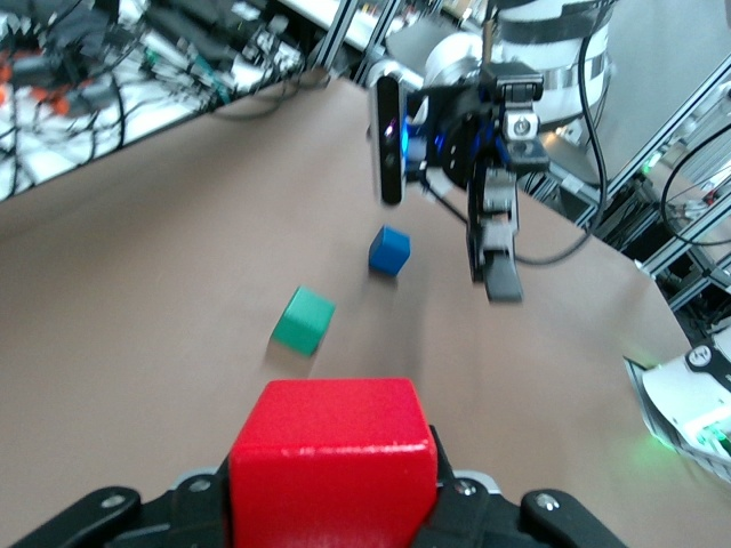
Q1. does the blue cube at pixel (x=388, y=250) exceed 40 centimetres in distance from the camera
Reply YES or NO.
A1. YES

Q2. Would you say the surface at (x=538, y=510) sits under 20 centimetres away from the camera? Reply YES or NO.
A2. YES

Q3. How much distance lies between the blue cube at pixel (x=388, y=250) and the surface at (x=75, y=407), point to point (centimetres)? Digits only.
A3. 43.7

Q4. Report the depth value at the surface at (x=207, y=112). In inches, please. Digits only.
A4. 31.9

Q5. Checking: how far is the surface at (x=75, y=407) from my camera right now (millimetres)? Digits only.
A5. 361

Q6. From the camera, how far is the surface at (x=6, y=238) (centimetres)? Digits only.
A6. 43.7

